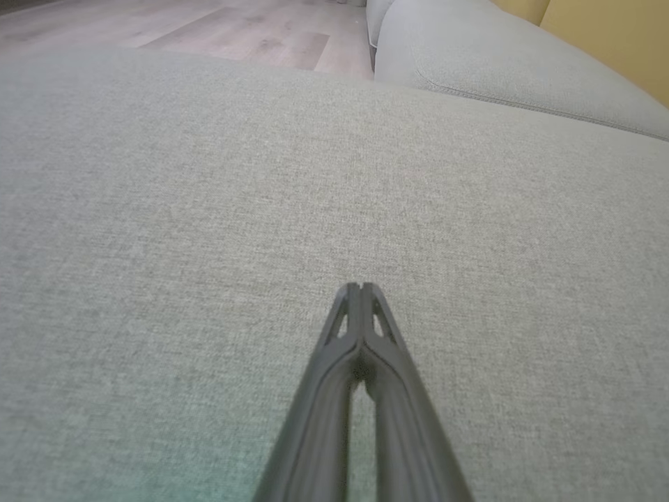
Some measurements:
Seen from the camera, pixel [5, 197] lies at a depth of 16.0 centimetres.
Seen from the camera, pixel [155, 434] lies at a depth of 10.0 centimetres.
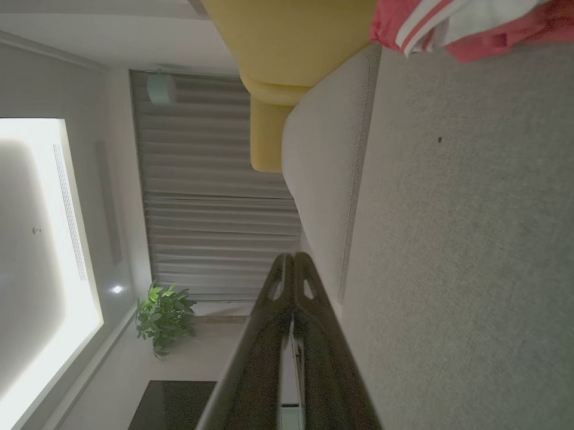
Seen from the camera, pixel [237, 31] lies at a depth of 68.6 centimetres.
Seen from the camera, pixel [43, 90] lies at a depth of 241.3 centimetres.
